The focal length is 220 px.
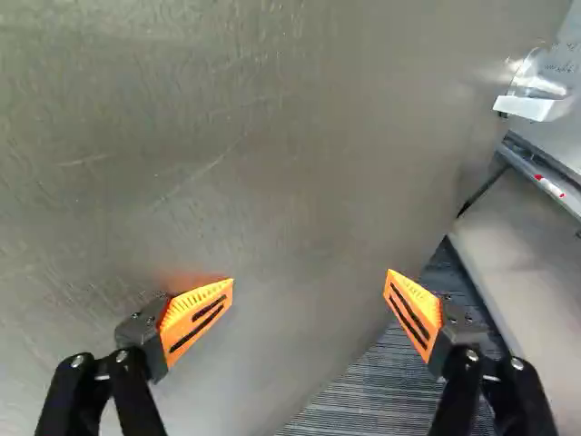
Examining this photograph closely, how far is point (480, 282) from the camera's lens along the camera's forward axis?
1.13m

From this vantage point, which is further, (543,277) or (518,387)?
(543,277)

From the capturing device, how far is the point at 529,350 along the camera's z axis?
2.847 ft

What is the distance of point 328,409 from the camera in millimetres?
811

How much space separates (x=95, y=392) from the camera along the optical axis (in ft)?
0.31

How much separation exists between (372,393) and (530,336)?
2.324ft

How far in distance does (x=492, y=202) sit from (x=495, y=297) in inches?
19.77

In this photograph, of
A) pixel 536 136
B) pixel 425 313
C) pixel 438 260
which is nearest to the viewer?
pixel 425 313

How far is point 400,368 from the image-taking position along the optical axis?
90.4 cm

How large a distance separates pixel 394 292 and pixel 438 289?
48.88 inches

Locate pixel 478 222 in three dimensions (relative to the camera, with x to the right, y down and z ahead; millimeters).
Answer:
(1033, -19, 1231)

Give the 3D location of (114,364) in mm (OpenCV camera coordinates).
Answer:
(-86, 65, 100)

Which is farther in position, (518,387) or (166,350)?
(166,350)

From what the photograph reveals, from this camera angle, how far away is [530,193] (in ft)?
3.13

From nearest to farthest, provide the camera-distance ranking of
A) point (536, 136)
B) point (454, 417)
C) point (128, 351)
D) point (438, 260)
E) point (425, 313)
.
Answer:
point (454, 417) → point (128, 351) → point (425, 313) → point (536, 136) → point (438, 260)

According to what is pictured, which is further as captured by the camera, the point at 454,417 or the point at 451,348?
the point at 451,348

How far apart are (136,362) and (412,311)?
154 mm

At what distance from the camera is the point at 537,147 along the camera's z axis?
762 mm

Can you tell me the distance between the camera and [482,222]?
3.961 ft

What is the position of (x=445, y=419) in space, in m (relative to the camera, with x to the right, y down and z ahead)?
(0.055, 0.072, 0.078)

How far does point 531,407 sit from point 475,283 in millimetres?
1338

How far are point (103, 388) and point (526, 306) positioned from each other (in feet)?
4.52

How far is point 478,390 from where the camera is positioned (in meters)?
0.09
